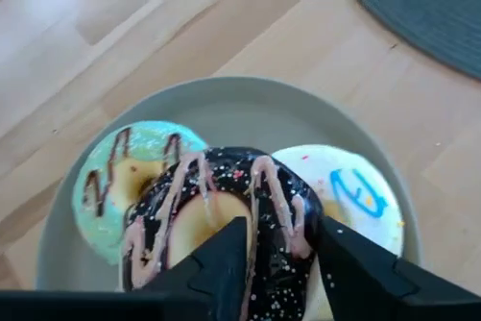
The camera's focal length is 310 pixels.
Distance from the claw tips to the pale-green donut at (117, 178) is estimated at 9.4 centimetres.
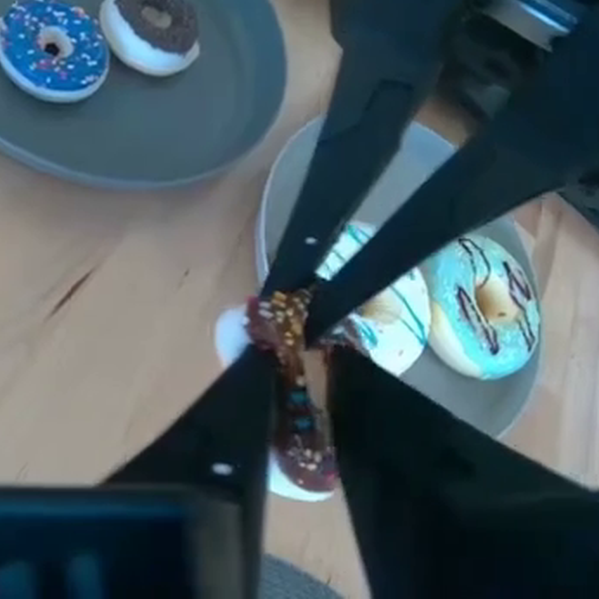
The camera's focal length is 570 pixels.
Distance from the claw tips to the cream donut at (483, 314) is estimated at 22.6 centimetres.
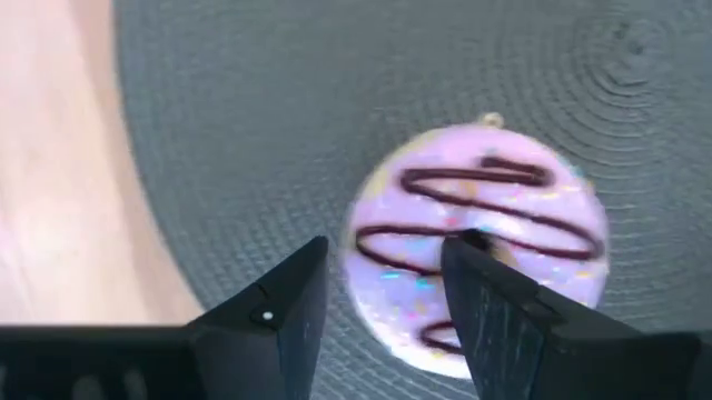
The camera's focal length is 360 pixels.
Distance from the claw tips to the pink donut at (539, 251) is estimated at 4.1 centimetres.
